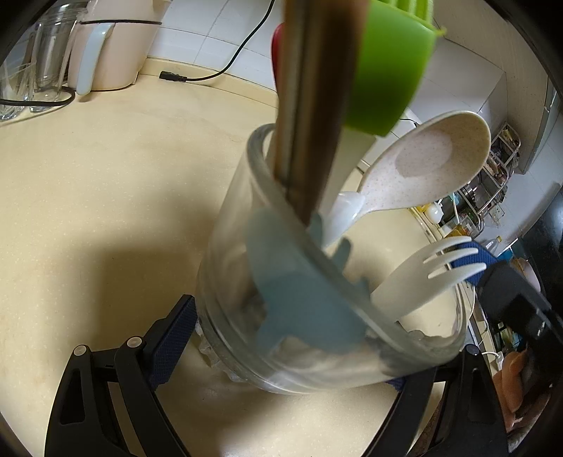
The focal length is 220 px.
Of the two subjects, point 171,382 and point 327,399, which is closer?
point 171,382

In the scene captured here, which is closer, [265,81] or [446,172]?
[446,172]

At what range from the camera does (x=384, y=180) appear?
0.248ft

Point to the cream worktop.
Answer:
(88, 183)

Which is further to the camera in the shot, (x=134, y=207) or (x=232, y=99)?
(x=232, y=99)

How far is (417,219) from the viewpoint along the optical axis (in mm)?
542

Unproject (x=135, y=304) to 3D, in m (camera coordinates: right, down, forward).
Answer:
(-0.079, 0.039, 0.100)

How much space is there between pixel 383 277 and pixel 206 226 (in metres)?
0.21

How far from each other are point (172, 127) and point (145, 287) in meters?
0.21

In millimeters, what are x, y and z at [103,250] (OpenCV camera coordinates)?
(-110, 9, 106)

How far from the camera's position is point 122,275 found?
10.5 cm

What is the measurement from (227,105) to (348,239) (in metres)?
0.34

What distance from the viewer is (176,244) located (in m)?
0.14

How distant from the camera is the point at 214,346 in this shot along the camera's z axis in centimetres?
10.0

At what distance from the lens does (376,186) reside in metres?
0.08

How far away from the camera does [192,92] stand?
1.107 feet

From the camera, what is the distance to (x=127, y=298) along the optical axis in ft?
0.32

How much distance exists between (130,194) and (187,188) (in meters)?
0.05
